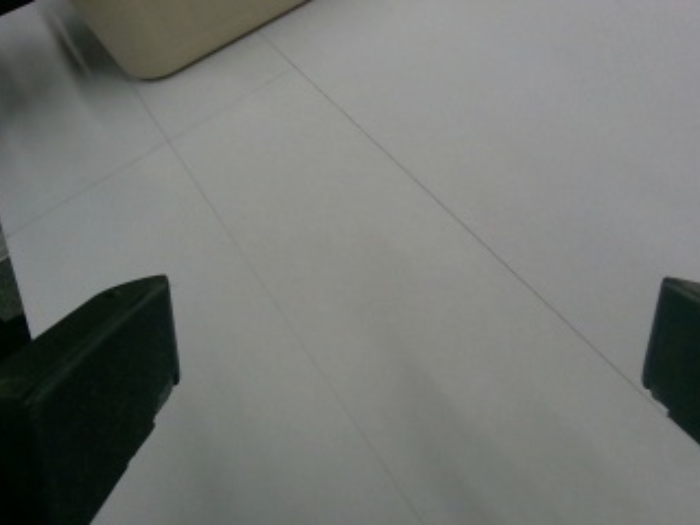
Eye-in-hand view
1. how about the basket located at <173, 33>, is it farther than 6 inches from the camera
yes
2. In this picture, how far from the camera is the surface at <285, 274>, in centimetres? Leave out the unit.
22.8
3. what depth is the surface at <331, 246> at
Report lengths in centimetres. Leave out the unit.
23.1
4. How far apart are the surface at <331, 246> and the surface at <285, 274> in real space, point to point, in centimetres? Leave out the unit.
2.6
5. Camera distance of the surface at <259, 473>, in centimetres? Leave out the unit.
18.4
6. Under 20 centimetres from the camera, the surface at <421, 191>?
no
